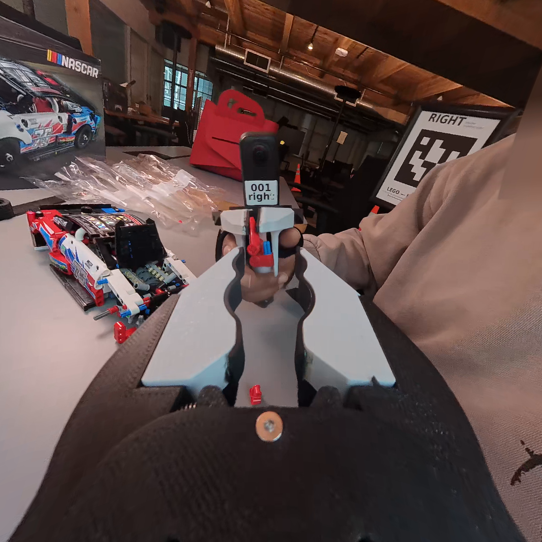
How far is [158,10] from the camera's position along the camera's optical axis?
4805mm

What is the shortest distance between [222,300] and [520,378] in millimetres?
221

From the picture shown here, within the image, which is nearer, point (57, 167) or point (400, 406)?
point (400, 406)

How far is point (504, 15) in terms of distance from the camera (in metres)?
2.79

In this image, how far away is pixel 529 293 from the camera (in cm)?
17.1

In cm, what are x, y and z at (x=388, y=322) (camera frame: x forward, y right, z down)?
(8.2, 4.2, 1.9)

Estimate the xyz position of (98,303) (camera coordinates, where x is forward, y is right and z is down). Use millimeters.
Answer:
(259, -197, 38)

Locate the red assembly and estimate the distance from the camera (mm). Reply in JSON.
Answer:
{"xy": [254, 249], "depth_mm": 144}

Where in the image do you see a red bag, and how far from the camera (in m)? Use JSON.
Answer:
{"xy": [231, 137], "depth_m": 0.907}

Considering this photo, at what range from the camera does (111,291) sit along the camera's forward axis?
0.27 meters

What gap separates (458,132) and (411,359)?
82.2 cm

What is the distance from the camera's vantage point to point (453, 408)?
0.06m

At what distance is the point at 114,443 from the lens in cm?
5.1

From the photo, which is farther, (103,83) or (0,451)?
(103,83)

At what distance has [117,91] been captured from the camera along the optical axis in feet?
8.06

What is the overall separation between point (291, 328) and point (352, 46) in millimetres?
6305

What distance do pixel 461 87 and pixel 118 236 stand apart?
6603 millimetres

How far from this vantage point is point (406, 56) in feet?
11.13

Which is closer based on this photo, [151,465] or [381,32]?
[151,465]
